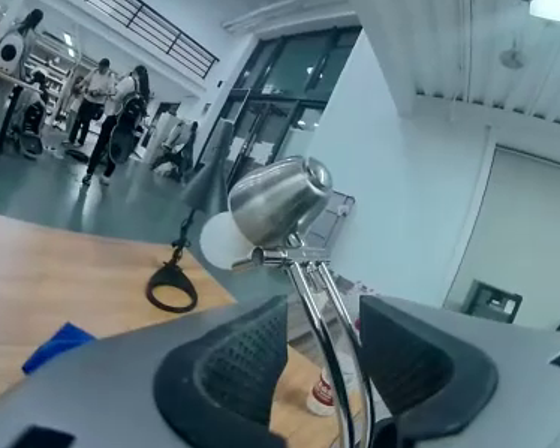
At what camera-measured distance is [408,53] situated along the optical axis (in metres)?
1.58

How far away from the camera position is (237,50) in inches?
197.78

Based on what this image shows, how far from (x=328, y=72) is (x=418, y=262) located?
11.660 ft

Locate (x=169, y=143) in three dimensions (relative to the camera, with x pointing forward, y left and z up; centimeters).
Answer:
(508.2, 267.8, 183.9)

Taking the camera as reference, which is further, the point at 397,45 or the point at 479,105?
the point at 479,105

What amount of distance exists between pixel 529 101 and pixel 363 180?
2.07 m

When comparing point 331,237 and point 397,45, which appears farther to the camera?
point 331,237

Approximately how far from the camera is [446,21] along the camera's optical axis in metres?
1.02

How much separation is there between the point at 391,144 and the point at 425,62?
104.2 cm

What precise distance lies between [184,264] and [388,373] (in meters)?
0.86

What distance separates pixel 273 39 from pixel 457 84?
4.82 m

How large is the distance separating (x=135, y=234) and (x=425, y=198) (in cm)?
322.9

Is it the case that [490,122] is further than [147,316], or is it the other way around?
[490,122]

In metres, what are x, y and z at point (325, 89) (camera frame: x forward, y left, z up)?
(3.478, -0.740, 2.363)

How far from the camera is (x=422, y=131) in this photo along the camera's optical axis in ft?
7.16

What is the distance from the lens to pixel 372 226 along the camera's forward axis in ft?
8.05

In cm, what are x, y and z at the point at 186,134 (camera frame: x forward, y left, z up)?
(514.1, 231.4, 208.6)

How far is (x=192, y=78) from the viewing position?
5.21m

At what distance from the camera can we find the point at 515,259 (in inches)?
62.06

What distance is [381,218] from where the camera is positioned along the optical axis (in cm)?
240.5

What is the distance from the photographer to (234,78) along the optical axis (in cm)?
504.6

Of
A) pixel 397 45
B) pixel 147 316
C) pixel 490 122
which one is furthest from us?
pixel 490 122

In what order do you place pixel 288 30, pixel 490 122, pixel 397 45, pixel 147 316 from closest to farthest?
pixel 147 316, pixel 397 45, pixel 490 122, pixel 288 30
